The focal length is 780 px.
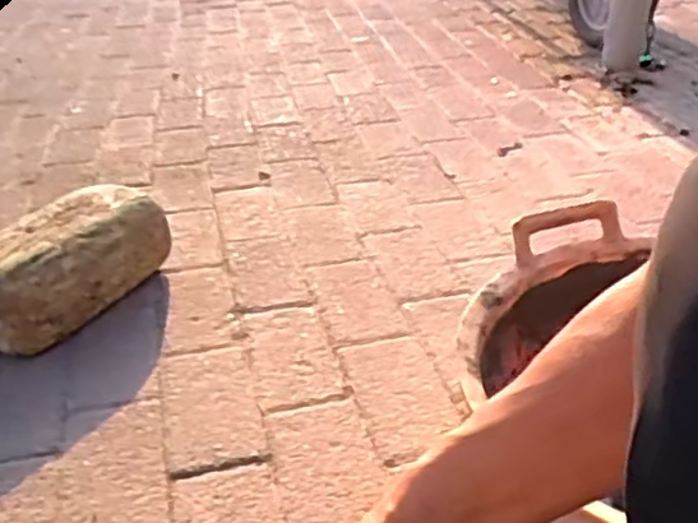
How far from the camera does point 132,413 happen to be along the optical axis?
2.654ft

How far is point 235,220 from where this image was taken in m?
1.198

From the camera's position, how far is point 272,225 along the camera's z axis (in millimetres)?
1172

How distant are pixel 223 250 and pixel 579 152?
2.239ft

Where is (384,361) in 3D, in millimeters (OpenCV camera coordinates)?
(40, 113, 878)

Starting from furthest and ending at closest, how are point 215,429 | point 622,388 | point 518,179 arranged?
1. point 518,179
2. point 215,429
3. point 622,388

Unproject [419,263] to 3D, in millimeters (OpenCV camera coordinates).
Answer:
(96, 3, 1059)

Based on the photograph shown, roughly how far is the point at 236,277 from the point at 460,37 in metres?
1.245

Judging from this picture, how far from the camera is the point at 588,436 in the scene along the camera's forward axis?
0.390m

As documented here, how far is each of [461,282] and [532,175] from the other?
36.8 centimetres

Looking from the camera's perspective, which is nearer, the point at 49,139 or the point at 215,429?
the point at 215,429

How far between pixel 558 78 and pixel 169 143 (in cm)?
86.1

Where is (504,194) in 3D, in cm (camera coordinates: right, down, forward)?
(24.8, -10.7, 124.0)

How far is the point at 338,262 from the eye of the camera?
42.37 inches

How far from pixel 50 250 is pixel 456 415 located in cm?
50.3

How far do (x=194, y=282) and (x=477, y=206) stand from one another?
1.498 ft

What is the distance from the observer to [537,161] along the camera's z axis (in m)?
1.357

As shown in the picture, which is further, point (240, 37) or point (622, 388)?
point (240, 37)

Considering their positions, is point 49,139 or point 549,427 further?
point 49,139

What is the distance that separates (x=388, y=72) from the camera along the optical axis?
1794 millimetres

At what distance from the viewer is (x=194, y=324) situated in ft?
3.118

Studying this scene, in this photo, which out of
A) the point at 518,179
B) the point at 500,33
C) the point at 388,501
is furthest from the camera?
the point at 500,33

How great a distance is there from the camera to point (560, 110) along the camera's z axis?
5.101 feet
